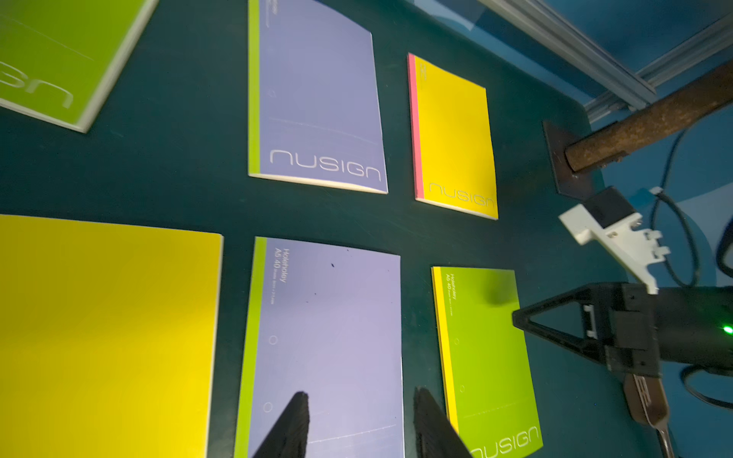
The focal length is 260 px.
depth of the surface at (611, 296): 22.0 cm
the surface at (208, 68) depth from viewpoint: 23.5 cm
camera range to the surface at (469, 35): 44.0 cm
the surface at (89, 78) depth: 19.4 cm
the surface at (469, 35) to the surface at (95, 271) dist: 57.2 cm
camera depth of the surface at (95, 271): 17.4 cm
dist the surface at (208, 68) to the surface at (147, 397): 25.5 cm
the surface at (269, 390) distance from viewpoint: 20.3 cm
